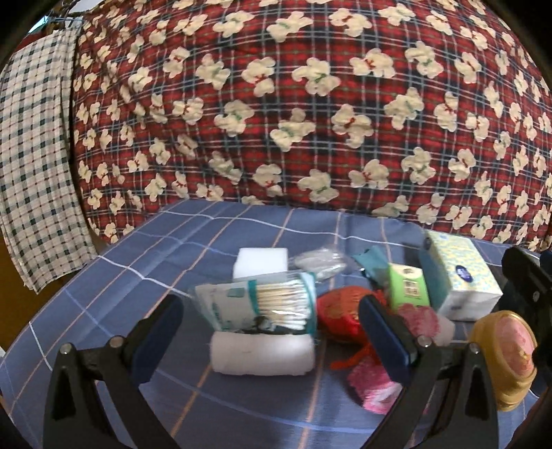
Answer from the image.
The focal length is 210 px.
which one is more distant the point at x=345, y=129 or the point at x=246, y=324
=> The point at x=345, y=129.
What is the depth value of the point at x=275, y=130?
=> 0.339 m.
Estimate how far from the lens the point at x=176, y=77 is.
=> 0.312 m.
Going by depth from the camera, is the point at x=377, y=363 the nearer one relative to the point at x=410, y=192?
=> Yes.
Estimate the distance from the camera to the point at x=361, y=404.
=> 0.115 m.
In three-dimensional space, how far apart are the point at x=176, y=77 and the point at x=246, y=324?
=> 0.461 m.
